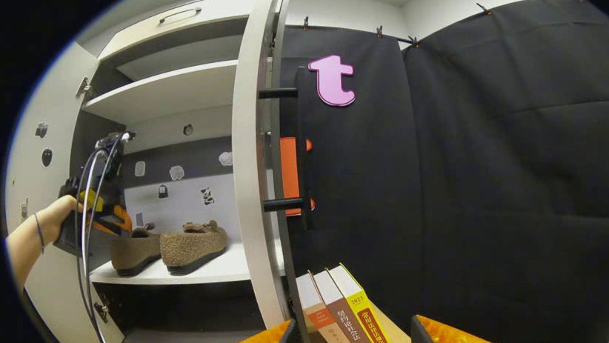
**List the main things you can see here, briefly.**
Cabinet, shelves, brown shoes, books, pink letter, black cloth, hand, cabled device, orange gripper tips

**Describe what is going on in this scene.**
A hand at the left holds a device with cables next to an open white cabinet, where a pair of brown shoes sits on a shelf. Black cloth hangs to the right, with a pink letter "t" near the cabinet door and some books standing below. Orange gripper tips show at the bottom edge.

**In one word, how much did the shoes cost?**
Unknown

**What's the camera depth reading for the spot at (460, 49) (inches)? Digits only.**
28.4

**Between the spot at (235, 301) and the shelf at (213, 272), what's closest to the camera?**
shelf at (213, 272)

